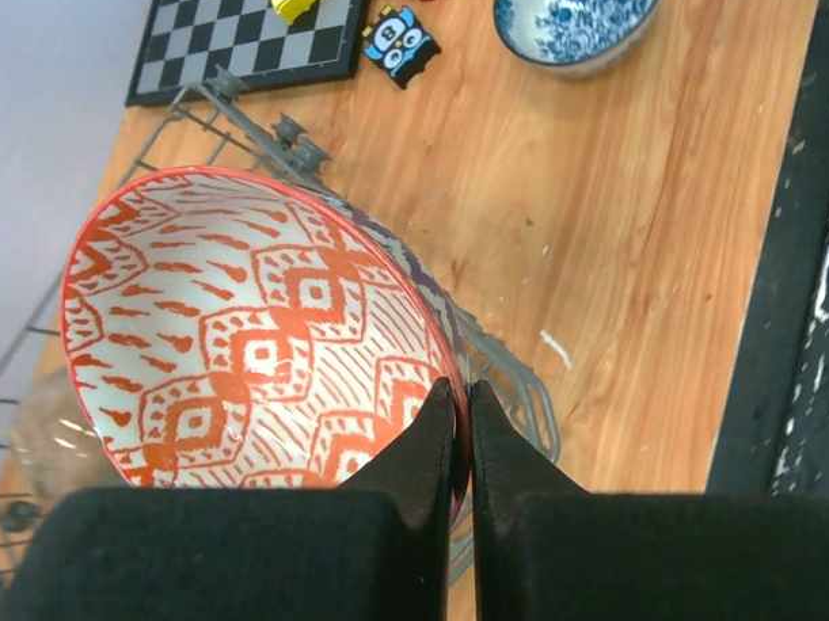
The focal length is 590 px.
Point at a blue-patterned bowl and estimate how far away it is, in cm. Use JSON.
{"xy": [569, 23], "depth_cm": 43.4}
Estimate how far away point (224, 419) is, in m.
0.180
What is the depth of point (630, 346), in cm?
37.8
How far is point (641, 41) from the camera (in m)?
0.418
